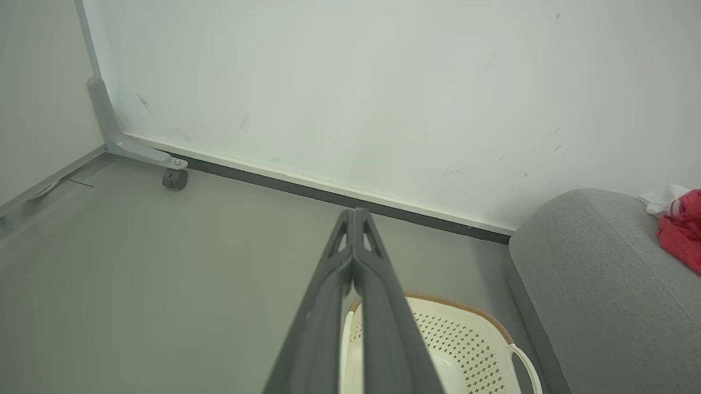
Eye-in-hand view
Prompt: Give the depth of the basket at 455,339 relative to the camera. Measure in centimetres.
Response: Roughly 52.2 cm from the viewpoint.

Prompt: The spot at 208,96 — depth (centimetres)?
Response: Around 63.0 cm.

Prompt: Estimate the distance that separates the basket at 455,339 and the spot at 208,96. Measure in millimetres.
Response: I get 777 mm.

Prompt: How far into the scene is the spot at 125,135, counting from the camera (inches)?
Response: It's 25.6 in away.

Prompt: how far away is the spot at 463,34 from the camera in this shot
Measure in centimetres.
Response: It's roughly 52.0 cm from the lens.

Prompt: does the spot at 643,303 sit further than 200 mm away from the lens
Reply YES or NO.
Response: YES

